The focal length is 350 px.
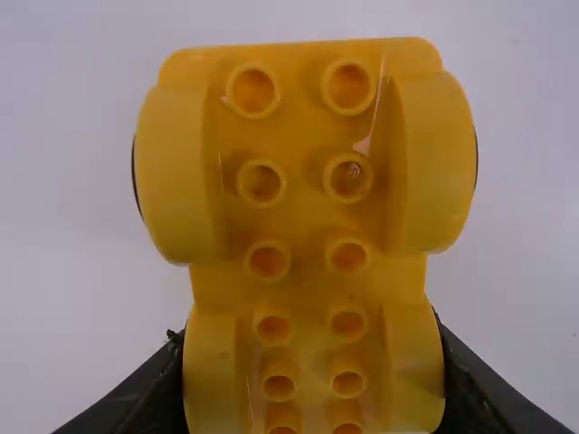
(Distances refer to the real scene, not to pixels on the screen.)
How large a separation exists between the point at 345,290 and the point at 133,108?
14.1cm

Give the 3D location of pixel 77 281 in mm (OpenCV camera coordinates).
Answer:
(-121, 34, 192)

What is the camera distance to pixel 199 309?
7.7 cm

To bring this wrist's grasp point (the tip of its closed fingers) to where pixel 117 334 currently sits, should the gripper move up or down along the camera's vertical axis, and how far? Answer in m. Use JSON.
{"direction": "down", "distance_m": 0.030}

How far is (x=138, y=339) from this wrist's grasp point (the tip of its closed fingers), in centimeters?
14.2

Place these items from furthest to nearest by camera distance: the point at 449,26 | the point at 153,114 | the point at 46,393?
the point at 46,393
the point at 449,26
the point at 153,114

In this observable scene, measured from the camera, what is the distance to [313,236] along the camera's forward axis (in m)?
0.072

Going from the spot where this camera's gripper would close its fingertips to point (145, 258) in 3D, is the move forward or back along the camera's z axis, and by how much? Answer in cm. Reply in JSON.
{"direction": "forward", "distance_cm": 9.0}

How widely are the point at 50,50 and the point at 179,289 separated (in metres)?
0.128

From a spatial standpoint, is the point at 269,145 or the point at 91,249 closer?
the point at 269,145

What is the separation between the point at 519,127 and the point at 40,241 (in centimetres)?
24.3

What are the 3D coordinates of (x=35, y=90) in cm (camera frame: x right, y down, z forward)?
(-12.3, -6.1, 16.5)

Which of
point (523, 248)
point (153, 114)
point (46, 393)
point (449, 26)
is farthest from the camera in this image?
point (46, 393)

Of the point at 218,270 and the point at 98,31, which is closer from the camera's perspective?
the point at 218,270

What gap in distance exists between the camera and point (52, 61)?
160 mm

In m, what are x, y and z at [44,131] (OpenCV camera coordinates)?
(-0.123, -0.043, 0.170)

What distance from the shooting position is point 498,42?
0.144 meters

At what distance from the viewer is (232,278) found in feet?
0.244

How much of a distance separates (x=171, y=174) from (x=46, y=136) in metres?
0.153

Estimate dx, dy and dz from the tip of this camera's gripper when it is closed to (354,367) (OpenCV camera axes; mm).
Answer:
(12, -2, -17)

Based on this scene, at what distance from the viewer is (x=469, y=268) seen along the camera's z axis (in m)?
0.172

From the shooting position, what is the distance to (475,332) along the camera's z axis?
0.181 m

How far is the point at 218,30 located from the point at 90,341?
0.182 metres

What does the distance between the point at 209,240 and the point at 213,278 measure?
0.013 meters

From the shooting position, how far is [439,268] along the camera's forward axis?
0.173m

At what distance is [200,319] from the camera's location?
3.00 inches

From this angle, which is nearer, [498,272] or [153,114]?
[153,114]
